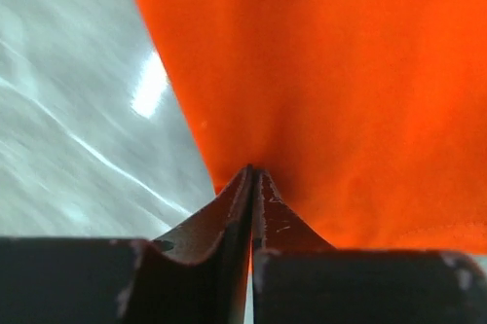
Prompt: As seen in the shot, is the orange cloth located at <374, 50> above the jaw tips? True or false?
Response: True.

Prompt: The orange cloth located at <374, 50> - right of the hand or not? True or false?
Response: True.

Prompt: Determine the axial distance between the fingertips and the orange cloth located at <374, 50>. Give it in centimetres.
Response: 2.3

